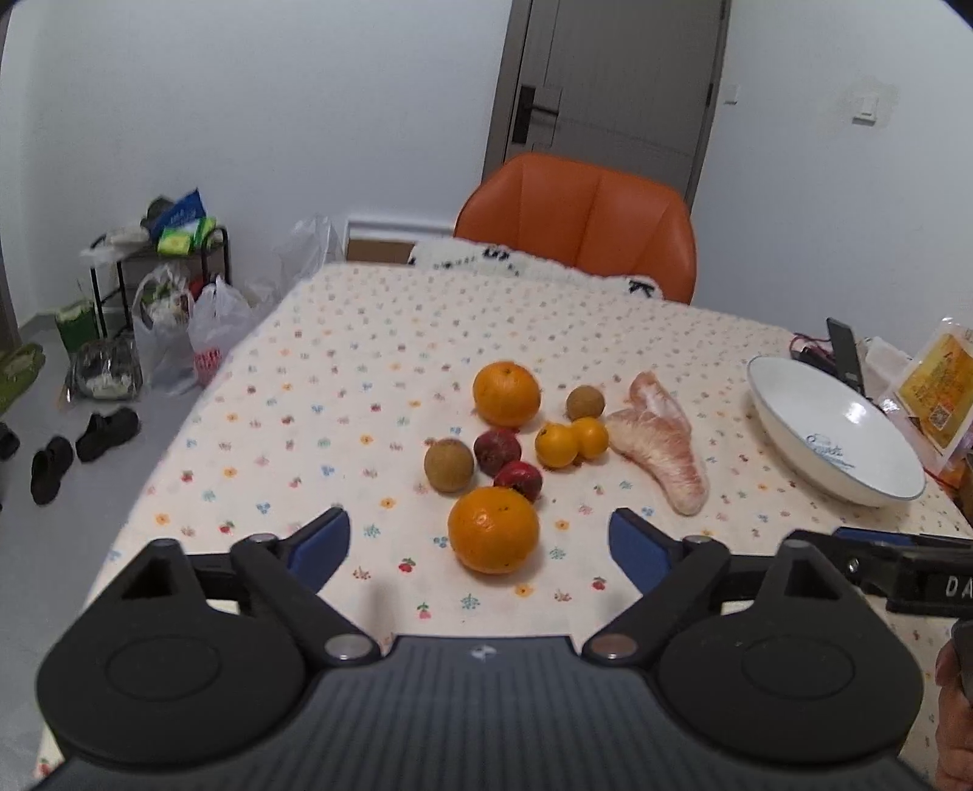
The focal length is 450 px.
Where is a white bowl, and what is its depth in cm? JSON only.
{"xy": [826, 429], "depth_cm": 34.6}
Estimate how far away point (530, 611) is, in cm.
18.0
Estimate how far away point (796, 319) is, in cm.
109.5
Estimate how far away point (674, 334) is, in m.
0.483
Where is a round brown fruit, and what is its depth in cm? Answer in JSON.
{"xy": [447, 462], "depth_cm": 22.4}
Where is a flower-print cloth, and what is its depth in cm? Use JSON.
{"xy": [326, 410], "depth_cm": 27.4}
